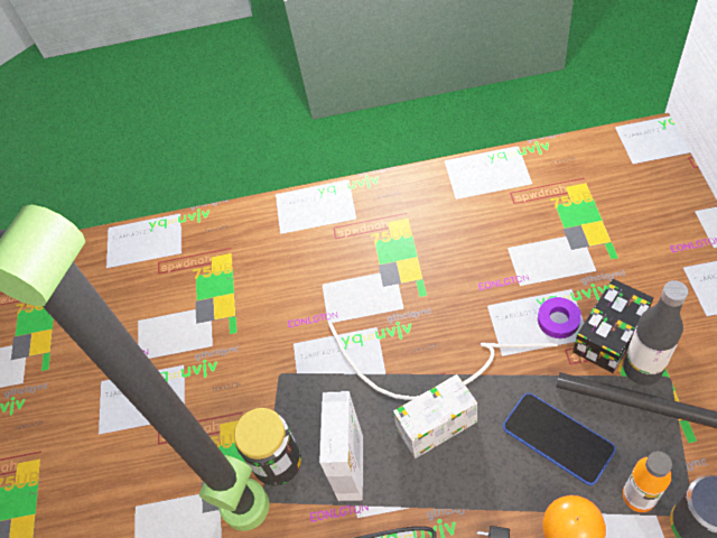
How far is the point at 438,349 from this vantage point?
125.2 cm

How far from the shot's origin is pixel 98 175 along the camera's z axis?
8.329ft

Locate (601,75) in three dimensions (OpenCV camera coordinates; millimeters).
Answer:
(805, -642, 2508)

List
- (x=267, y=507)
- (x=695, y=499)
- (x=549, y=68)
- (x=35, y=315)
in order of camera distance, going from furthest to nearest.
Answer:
(x=549, y=68) > (x=35, y=315) > (x=267, y=507) > (x=695, y=499)

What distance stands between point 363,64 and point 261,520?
1641 millimetres

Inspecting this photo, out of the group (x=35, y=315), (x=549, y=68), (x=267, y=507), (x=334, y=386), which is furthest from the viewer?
(x=549, y=68)

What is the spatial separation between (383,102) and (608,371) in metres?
1.560

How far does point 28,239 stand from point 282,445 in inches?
23.32

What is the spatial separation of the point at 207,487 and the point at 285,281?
0.444m

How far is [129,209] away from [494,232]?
57.48 inches

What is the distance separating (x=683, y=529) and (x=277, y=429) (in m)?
0.565

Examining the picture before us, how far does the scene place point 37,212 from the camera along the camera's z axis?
1.898 ft

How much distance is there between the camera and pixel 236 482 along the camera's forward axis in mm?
1027

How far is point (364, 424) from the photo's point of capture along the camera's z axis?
3.920 feet

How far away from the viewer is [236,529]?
3.677 ft

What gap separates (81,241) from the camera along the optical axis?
600mm

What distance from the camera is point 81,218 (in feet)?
8.011

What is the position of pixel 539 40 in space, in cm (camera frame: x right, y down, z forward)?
(58.1, -73.2, 242.5)

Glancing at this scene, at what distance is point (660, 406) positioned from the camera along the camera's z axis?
112.8cm

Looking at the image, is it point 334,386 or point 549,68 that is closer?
point 334,386

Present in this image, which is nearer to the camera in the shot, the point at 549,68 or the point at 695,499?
the point at 695,499

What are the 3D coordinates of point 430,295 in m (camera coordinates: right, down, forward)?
(0.125, 0.046, 1.312)
